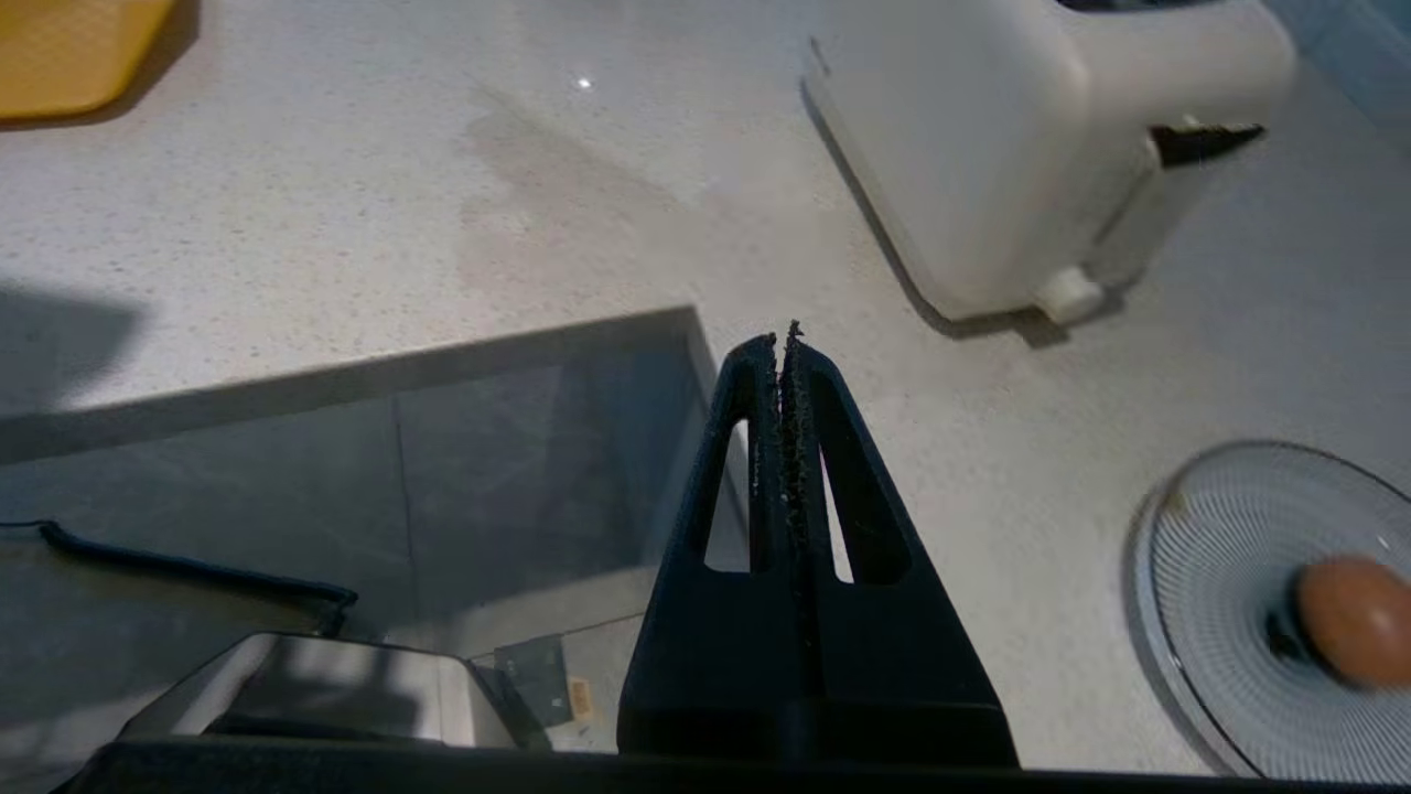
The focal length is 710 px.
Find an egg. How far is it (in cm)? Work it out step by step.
Pixel: (1354, 593)
Opposite edges: (1353, 556), (1353, 683)
Apparent span = 683 − 556 = 127 px
Actual span ≈ 5.0 cm
Distance = focal length × actual span ÷ apparent span = 710 × 5.0 ÷ 127 = 28.0 cm
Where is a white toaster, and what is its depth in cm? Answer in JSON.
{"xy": [1036, 119], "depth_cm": 28.4}
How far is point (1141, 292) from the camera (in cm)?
36.7
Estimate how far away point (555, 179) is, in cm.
40.5
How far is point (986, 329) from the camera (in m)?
0.35
